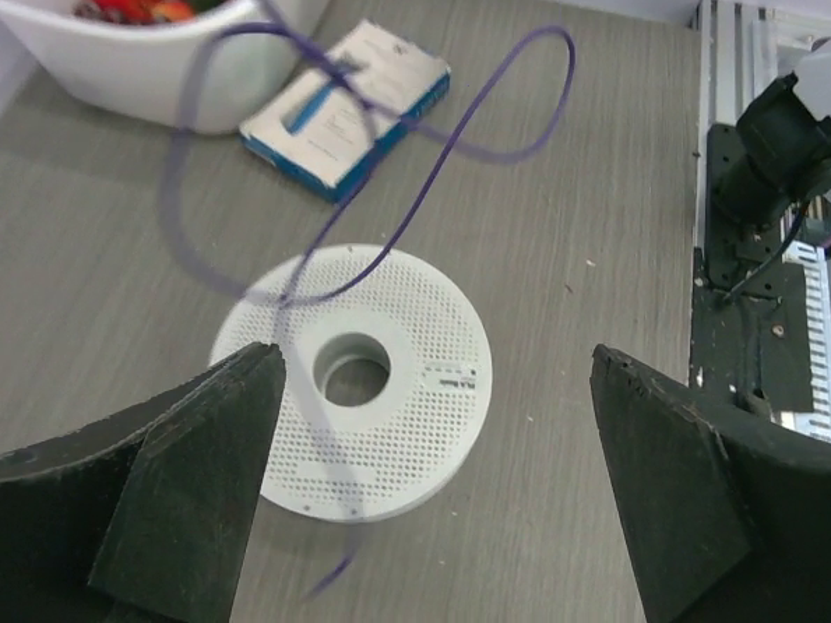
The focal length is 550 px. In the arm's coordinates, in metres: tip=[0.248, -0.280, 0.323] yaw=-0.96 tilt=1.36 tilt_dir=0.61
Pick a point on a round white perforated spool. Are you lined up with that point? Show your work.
Round white perforated spool: at (370, 461)
Spot straight below the gripper: (437, 487)
Error right in the picture ≈ -0.043 m
Error up in the picture ≈ 0.017 m
Picture right, in the arm's axes = (cos(yaw), sin(yaw)) = (cos(-0.96), sin(-0.96)) = (0.574, -0.819)
Picture up, in the arm's axes = (-sin(yaw), cos(yaw)) = (0.819, 0.574)
Move = error right · picture right + error up · picture up = -0.043 · (0.574, -0.819) + 0.017 · (0.819, 0.574) = (-0.011, 0.045) m
New position = tip + move = (0.248, -0.280) + (-0.011, 0.045) = (0.237, -0.235) m
Distance to move = √((-0.011)² + 0.045²) = 0.046 m
Lined up (within 0.02 m)? 0.046 ≥ 0.02, so no
